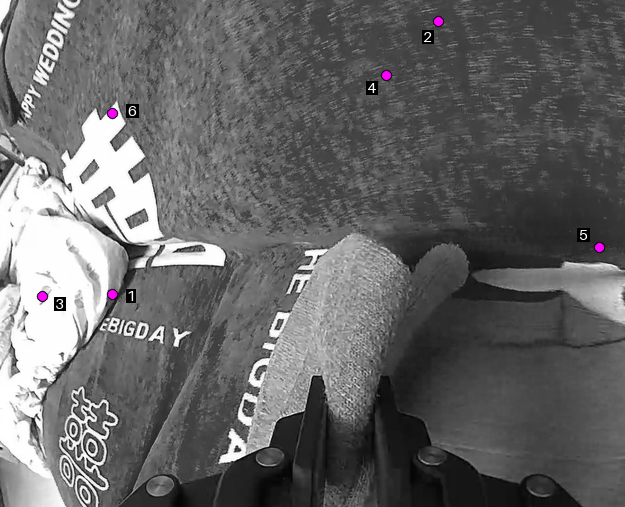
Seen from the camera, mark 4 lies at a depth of 16 cm.
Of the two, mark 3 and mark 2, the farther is mark 3.
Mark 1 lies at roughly 55 cm from the camera.
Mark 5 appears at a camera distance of 16 cm.
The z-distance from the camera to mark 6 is 37 cm.
